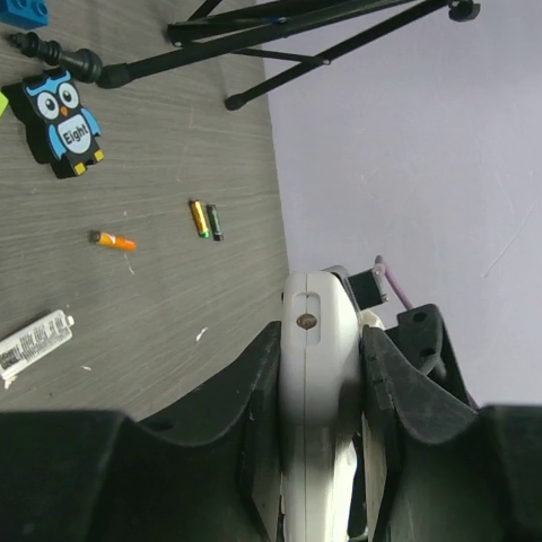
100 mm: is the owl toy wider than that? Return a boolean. False
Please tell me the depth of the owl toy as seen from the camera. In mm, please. 334 mm
